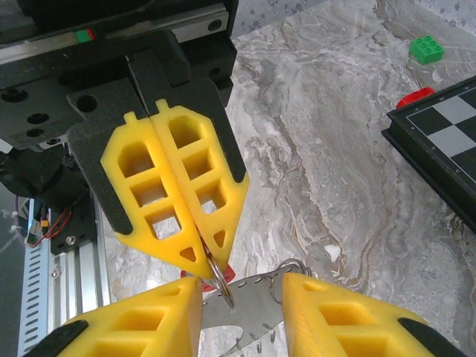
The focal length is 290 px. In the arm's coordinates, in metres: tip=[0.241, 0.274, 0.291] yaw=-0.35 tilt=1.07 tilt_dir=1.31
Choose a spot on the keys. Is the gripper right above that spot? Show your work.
Keys: at (219, 277)
Spot straight below the gripper: (283, 355)
Offset right in the image ≈ -0.010 m
Offset up in the image ≈ 0.007 m
Image right, in the arm's axes = (cos(yaw), sin(yaw)) = (cos(-0.35), sin(-0.35)) = (0.939, -0.343)
Image up, in the arm's axes = (-sin(yaw), cos(yaw)) = (0.343, 0.939)
Move = offset right · image right + offset up · image up = -0.010 · (0.939, -0.343) + 0.007 · (0.343, 0.939) = (-0.007, 0.010) m
Goal = tip + move = (0.241, 0.274) + (-0.007, 0.010) = (0.234, 0.284) m
Distance to move = √((-0.007)² + 0.010²) = 0.012 m
Lined up (within 0.02 m)? 0.012 < 0.02, so yes
